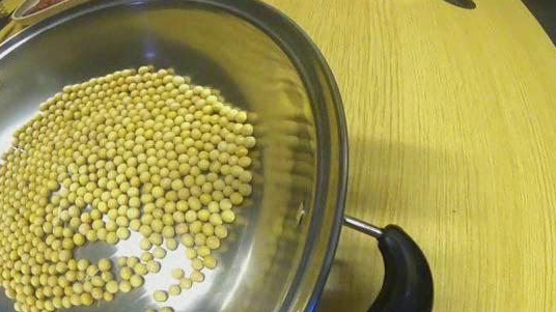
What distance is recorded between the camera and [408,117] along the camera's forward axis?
21.0 cm

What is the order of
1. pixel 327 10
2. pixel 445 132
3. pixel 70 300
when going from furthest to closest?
pixel 327 10 > pixel 445 132 > pixel 70 300

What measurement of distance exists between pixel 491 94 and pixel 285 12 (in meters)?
0.192

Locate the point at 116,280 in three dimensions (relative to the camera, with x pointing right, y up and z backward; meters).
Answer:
(-0.090, -0.070, -0.154)

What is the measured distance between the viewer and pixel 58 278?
15.4cm

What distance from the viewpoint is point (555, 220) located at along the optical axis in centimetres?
16.8

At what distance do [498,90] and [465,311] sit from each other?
20.7 cm

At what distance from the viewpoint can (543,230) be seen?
163 millimetres

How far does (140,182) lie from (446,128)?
19.8cm

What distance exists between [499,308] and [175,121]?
233 millimetres

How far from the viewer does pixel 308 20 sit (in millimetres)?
273

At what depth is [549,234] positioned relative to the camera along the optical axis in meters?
0.162

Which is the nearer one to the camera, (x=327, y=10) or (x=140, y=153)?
(x=140, y=153)

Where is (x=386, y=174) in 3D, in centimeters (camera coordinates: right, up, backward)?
(6.2, -1.1, -18.4)

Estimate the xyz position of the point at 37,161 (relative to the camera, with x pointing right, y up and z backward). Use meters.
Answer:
(-0.176, 0.011, -0.199)

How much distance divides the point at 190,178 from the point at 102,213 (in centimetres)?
5.9

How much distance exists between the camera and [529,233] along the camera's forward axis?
162 millimetres

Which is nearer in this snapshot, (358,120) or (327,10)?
(358,120)

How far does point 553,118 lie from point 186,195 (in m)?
0.304

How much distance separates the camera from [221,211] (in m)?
0.172

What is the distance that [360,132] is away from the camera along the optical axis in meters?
0.202

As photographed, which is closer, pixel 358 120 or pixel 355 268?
pixel 355 268

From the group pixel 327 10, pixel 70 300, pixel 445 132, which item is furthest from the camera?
pixel 327 10
